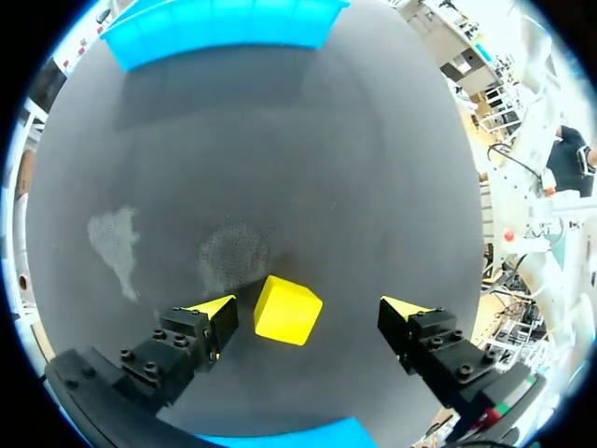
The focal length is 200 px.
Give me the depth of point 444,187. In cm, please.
around 17.8 cm
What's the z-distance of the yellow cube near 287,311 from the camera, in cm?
around 9.7 cm
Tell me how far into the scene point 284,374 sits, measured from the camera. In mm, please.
around 123 mm
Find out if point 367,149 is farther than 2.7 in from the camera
yes
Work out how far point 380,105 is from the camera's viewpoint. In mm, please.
around 158 mm
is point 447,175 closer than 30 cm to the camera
yes
